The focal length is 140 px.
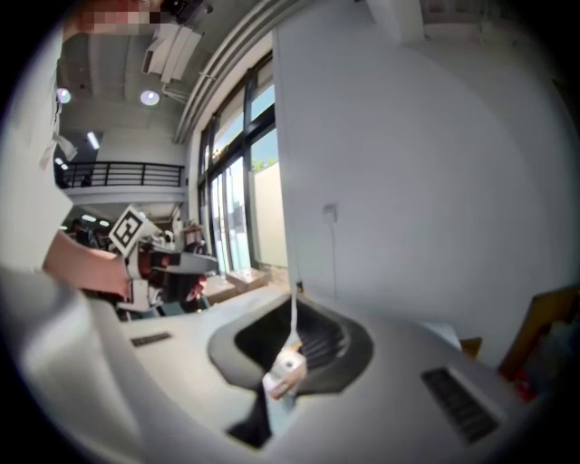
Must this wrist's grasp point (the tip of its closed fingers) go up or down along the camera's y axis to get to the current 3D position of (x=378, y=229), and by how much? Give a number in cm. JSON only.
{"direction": "up", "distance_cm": 5.0}

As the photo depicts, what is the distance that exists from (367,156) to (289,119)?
2.483 ft

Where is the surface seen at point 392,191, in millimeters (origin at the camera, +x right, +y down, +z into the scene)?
(520, -193, 595)

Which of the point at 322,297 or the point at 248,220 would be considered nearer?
the point at 322,297

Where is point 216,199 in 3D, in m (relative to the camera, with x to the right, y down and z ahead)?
(-1.633, -0.639, 2.712)

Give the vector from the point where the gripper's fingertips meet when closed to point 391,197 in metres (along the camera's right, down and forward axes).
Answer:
(0.519, -0.219, 0.497)

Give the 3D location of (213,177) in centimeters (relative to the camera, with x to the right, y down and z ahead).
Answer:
(-178.7, -119.5, 277.3)

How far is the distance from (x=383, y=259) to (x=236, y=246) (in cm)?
210.3

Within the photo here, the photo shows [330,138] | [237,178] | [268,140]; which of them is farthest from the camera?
[237,178]

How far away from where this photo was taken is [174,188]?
385.7 cm

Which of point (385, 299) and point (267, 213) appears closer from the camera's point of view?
point (385, 299)

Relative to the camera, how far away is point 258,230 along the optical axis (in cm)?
183.1

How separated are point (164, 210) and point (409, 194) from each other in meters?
6.670

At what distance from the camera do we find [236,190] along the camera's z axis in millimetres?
2122

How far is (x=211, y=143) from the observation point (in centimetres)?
304.7

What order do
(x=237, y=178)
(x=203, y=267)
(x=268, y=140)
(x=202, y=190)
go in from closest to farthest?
1. (x=203, y=267)
2. (x=268, y=140)
3. (x=237, y=178)
4. (x=202, y=190)

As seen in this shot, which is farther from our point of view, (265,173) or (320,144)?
(265,173)

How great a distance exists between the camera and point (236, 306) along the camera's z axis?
721 millimetres

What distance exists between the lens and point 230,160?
7.240ft

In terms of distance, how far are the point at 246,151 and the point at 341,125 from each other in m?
1.577

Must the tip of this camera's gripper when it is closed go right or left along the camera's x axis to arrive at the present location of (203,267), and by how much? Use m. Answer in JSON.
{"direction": "left", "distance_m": 0.126}

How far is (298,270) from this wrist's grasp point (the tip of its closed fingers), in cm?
91.4

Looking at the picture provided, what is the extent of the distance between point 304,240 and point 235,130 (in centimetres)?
282.2

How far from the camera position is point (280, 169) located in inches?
40.51

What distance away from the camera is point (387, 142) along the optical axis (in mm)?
576

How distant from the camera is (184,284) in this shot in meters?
0.203

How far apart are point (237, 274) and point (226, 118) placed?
152.39 inches
